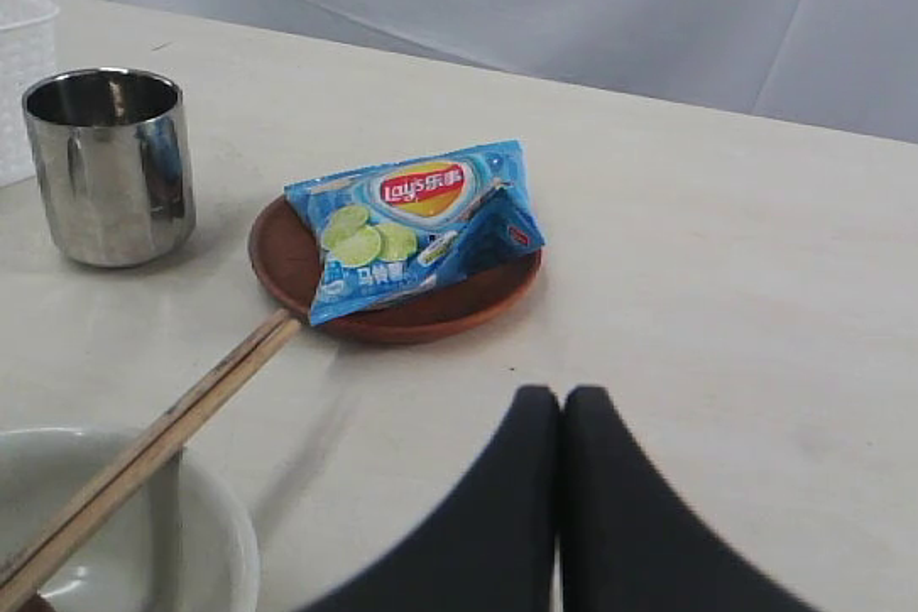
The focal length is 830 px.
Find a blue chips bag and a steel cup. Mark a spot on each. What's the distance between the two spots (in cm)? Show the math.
Blue chips bag: at (415, 224), depth ≈ 39.6 cm
Steel cup: at (110, 164), depth ≈ 38.1 cm
Offset across the image ≈ 13.8 cm
Depth offset = 39.6 - 38.1 = 1.5 cm
Distance = √(offset across the image² + depth offset²) = √(13.8² + 1.5²) = 13.9 cm
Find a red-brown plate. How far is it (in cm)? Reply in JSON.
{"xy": [415, 308], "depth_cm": 40.9}
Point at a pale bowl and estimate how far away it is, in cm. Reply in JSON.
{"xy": [119, 577], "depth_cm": 26.9}
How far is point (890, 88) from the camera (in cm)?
86.8
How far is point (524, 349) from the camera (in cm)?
40.4
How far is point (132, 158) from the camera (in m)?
0.385
